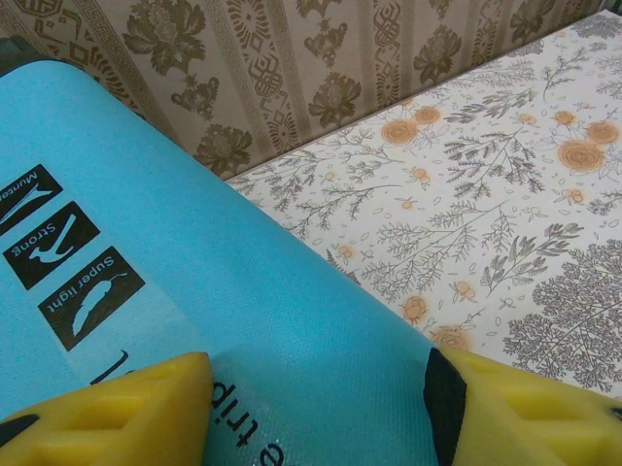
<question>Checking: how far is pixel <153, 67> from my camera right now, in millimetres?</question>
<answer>About 330 mm.</answer>
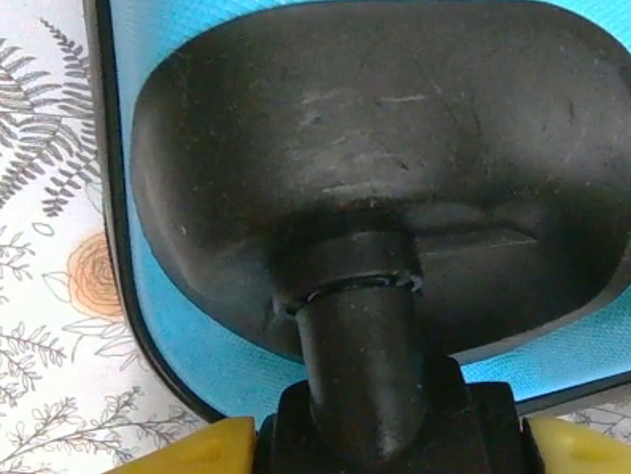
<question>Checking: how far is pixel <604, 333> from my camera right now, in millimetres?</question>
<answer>About 105 mm.</answer>
